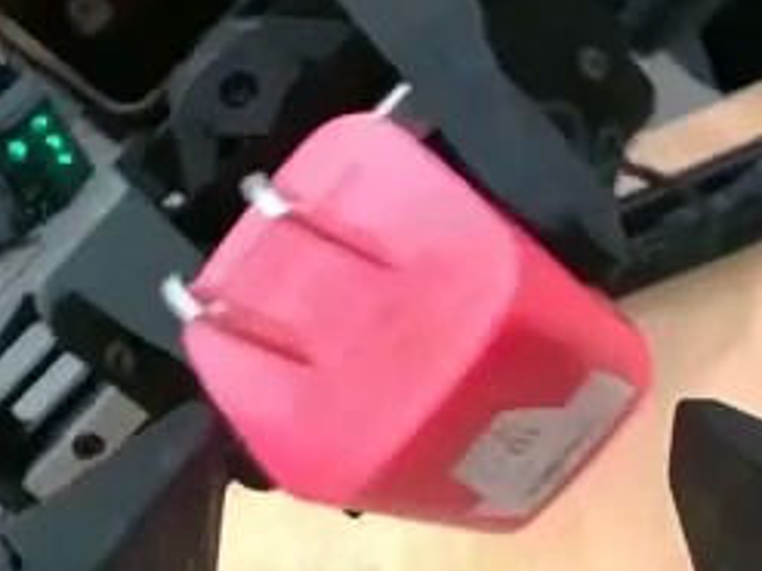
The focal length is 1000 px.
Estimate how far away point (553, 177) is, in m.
0.13
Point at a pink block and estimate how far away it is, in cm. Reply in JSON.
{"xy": [408, 356], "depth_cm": 9.5}
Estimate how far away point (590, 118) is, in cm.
17.2
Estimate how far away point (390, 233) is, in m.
0.10
